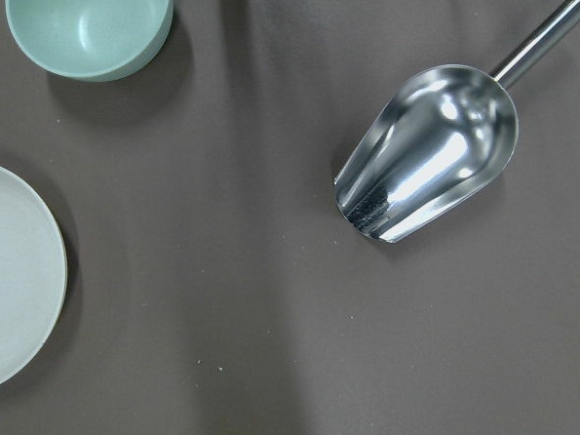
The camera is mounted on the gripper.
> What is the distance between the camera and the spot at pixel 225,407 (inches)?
14.8 inches
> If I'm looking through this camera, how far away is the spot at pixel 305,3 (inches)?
15.4 inches
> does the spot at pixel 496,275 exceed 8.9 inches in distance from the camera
Yep
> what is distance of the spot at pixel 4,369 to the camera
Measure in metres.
0.374 metres
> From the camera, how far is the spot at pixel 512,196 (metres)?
0.368 metres
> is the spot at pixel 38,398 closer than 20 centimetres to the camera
Nope
